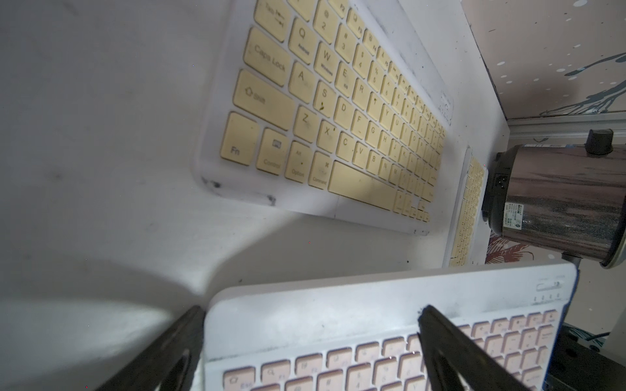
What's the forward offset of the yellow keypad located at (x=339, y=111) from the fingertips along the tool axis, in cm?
The yellow keypad located at (x=339, y=111) is 7.3cm ahead.
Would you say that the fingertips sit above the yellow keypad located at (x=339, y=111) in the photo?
No.
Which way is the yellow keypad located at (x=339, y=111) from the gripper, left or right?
Confirmed: right.
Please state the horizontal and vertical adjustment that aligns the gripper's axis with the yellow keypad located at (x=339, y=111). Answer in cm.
You'd move 1.6cm to the right and 6.9cm up.
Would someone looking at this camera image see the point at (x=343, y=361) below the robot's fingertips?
Yes.
